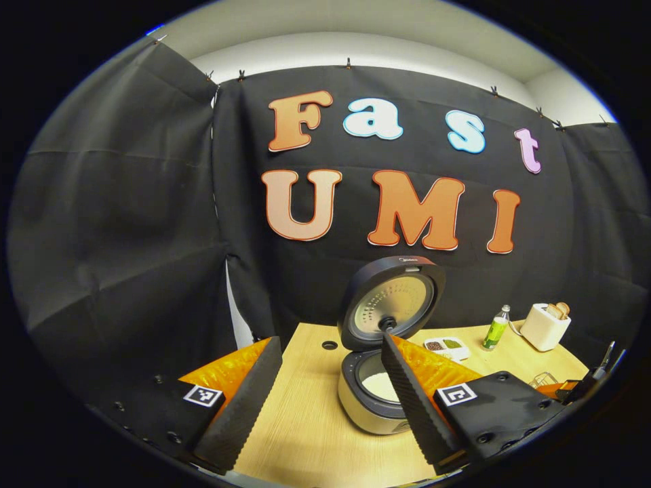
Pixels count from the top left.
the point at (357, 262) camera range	837 mm
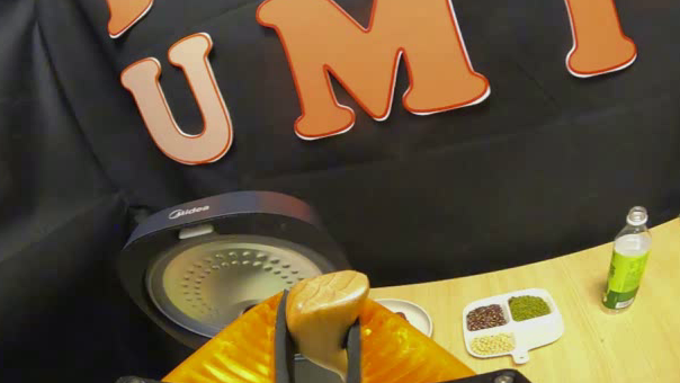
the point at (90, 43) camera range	747 mm
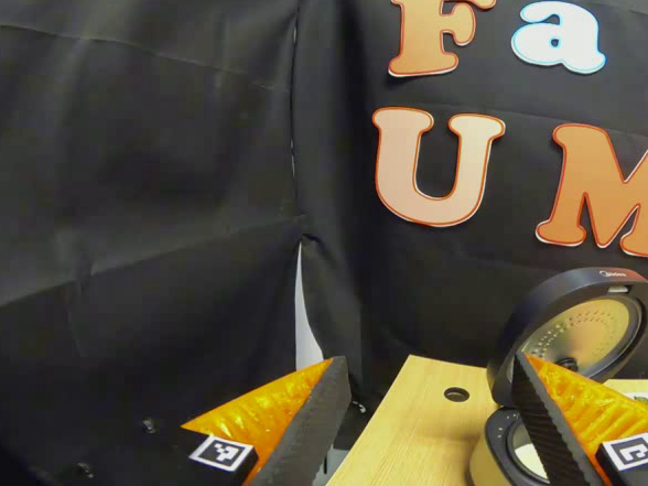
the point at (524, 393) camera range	117 mm
